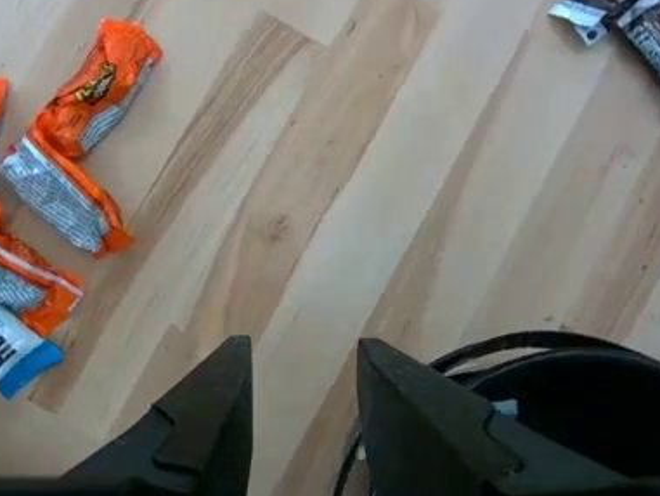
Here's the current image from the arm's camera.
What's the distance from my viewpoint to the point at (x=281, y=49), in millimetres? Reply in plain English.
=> The distance from the camera to the point at (x=281, y=49) is 297 mm.
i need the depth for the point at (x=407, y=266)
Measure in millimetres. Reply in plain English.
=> The point at (x=407, y=266) appears at a camera distance of 298 mm.
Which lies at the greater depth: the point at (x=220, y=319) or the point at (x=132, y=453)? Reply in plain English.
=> Given the point at (x=220, y=319) and the point at (x=132, y=453), the farther one from the lens is the point at (x=220, y=319).
